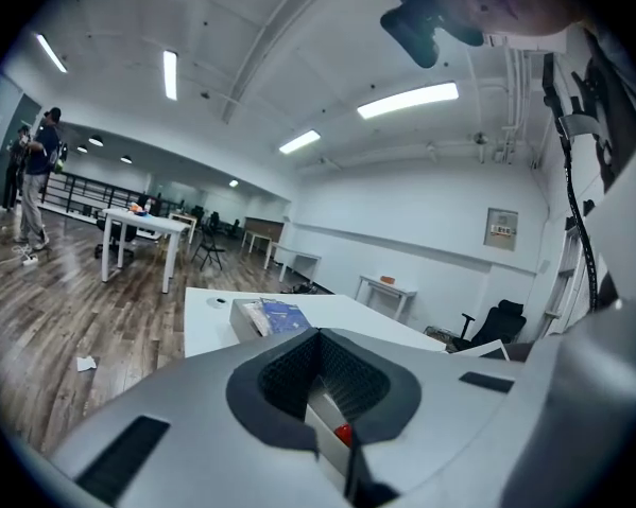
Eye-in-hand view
Question: 2 m: is the point at column 233, row 157 farther than that from the camera?
Answer: yes

Question: Tell me how far into the scene the blue packet at column 286, row 318 sits, measured from the camera. Give it in m. Tell me briefly.
Answer: Around 0.29 m.

Question: Is the point at column 345, row 278 further away from the camera than the point at column 243, row 333?
Answer: yes

Question: Is it the point at column 212, row 326 or the point at column 445, row 128 that's farther from the camera? Answer in a sentence.
Answer: The more distant is the point at column 445, row 128.

Question: Is the point at column 272, row 276 or is the point at column 465, row 227 the farther one from the camera? Answer in a sentence.
Answer: The point at column 272, row 276 is further.

